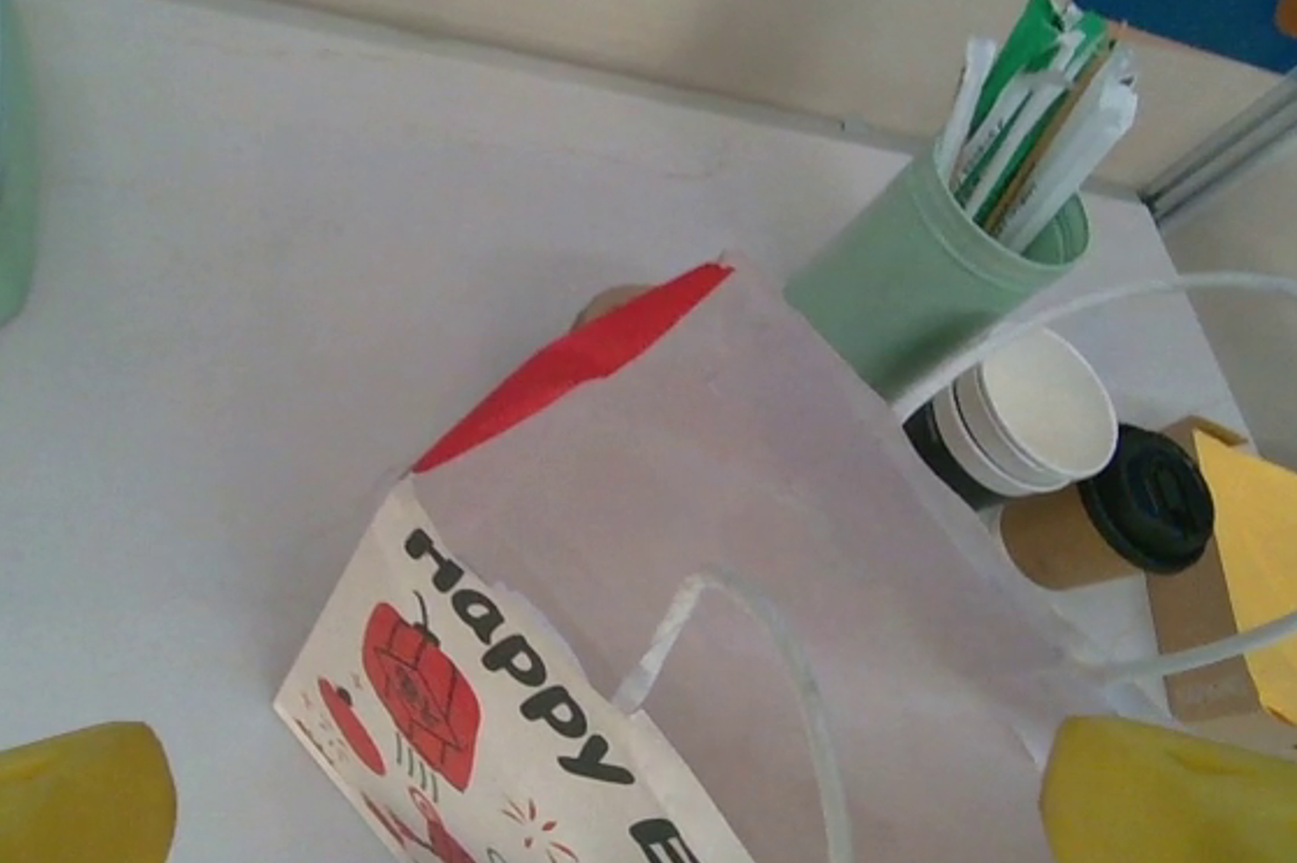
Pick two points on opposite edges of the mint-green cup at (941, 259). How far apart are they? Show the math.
Actual span ≈ 9.4 cm
Edge pixels: (880, 196), (998, 317)
Span in pixels = √((998 - 880)² + (317 - 196)²) = 169 px
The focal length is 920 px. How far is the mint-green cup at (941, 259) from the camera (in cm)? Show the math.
Depth = focal length · actual span / span in pixels = 920 · 9.4 / 169 = 51.2 cm
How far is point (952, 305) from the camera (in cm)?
50.2
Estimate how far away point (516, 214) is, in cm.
56.0
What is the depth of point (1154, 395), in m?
0.72
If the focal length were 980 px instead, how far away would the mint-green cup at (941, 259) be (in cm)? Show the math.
Depth = focal length · actual span / span in pixels = 980 · 9.4 / 169 = 54.5 cm
